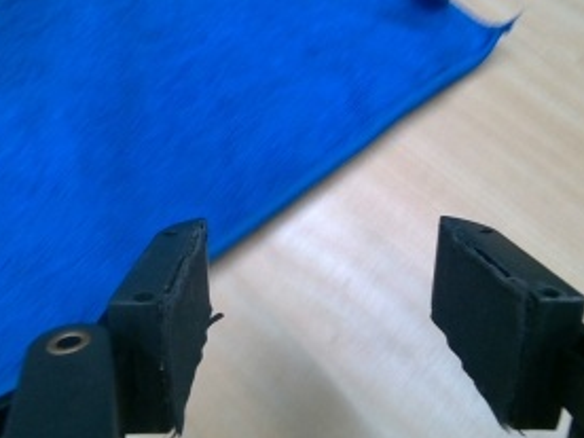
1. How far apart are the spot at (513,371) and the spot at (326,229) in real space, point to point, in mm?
~97 millimetres.
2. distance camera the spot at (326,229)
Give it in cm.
~16.4 centimetres.
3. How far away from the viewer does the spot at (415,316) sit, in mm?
~151 millimetres.
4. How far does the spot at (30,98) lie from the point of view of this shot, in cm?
~17.9 centimetres.
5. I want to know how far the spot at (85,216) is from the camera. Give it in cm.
~15.6 centimetres.
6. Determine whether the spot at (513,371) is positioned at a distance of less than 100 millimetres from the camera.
Yes.
